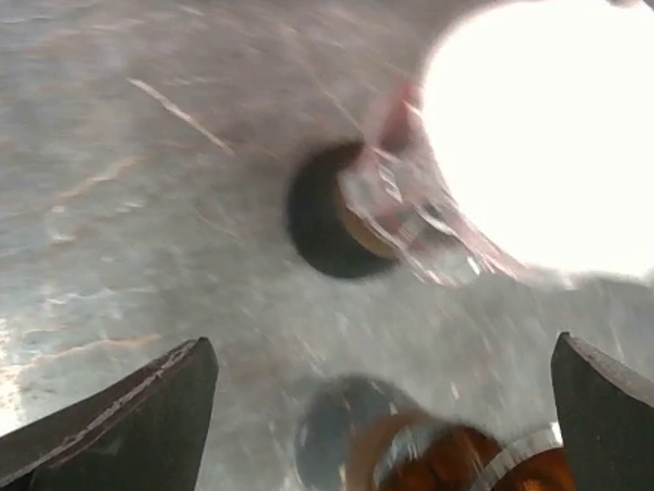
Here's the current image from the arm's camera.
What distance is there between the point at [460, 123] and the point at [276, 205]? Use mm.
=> 227 mm
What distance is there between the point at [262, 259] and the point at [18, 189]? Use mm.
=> 139 mm
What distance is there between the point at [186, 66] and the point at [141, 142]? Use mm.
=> 55 mm
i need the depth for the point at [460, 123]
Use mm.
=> Looks like 199 mm.
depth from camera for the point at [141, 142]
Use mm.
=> Approximately 393 mm.
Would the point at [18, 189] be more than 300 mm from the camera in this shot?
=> Yes.
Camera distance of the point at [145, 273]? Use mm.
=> Approximately 386 mm.
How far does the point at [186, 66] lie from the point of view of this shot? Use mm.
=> I'd estimate 405 mm.
